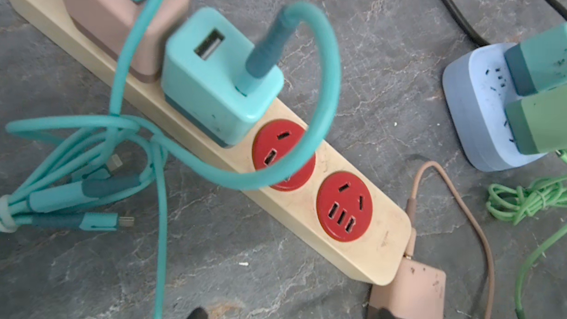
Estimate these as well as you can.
**If the photo were rotated 90 degrees counterclockwise, would the teal connector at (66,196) appear below or above the beige power strip?**
below

**For the blue socket block at (207,49) and the beige power strip to be equally far from the camera by moving only the blue socket block at (207,49), should the blue socket block at (207,49) go toward the camera or away from the camera?**
away from the camera

**To increase the gap between the beige power strip and the teal connector by moving only the beige power strip, do I sweep it right or left in the image?**
right

**Taking image rows numbered from the bottom, is the row of the teal connector minus the row of the blue socket block at (207,49) positive or negative?**
negative

**Would the lens need a shorter focus distance for the beige power strip than for the blue socket block at (207,49)?**
no

